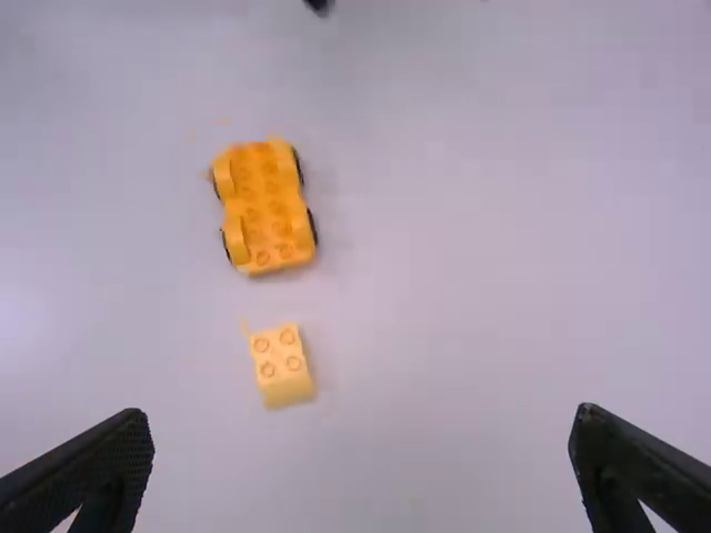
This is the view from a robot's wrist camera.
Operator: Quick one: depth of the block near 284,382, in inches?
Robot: approx. 10.5 inches
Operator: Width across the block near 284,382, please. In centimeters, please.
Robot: approx. 3.2 centimeters
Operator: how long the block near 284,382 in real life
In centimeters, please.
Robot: approx. 5.1 centimeters
